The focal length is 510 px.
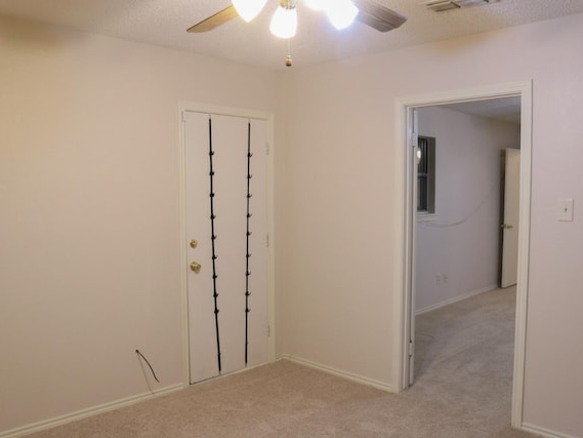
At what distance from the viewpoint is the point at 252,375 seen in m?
3.82

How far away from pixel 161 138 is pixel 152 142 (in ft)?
0.23

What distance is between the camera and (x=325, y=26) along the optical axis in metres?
2.87

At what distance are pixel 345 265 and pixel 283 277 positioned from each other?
24.7 inches

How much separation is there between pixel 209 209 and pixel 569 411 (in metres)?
2.53

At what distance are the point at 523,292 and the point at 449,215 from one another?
121 inches

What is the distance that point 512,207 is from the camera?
267 inches

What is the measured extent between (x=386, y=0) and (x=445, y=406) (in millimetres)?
2456

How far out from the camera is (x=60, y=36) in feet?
9.47

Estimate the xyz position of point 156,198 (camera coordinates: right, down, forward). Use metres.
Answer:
(-0.89, -0.14, 3.34)

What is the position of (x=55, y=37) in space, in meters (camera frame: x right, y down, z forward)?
(-1.34, -1.03, 2.87)

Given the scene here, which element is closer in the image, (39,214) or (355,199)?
(39,214)

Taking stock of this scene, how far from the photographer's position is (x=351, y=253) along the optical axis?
12.2 feet

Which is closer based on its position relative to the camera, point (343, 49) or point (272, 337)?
point (343, 49)

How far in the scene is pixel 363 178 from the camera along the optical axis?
3605 mm

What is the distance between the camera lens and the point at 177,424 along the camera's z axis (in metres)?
3.02

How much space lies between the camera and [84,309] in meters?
3.06

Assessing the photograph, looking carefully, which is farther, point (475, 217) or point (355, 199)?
point (475, 217)

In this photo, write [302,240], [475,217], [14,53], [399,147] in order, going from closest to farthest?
[14,53]
[399,147]
[302,240]
[475,217]

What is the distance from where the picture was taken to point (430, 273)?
5614mm

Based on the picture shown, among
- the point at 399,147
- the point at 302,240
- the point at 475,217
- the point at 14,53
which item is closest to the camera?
the point at 14,53

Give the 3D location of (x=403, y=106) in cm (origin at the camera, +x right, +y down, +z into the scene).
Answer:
(74, -75, 339)

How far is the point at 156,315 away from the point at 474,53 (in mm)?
2606
